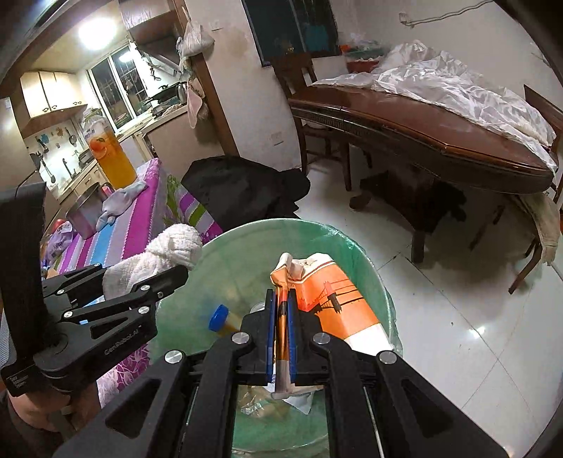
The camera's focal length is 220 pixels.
Which one is more in the foreground, the blue-capped bottle located at x=221, y=319 or the spot at pixel x=339, y=173?
The blue-capped bottle located at x=221, y=319

Less than 30 cm between the lens and the spot at pixel x=405, y=341? Yes or no?
No

Please tell me whether the spot at pixel x=313, y=275 or the spot at pixel x=379, y=298 is farther from the camera.
The spot at pixel x=379, y=298

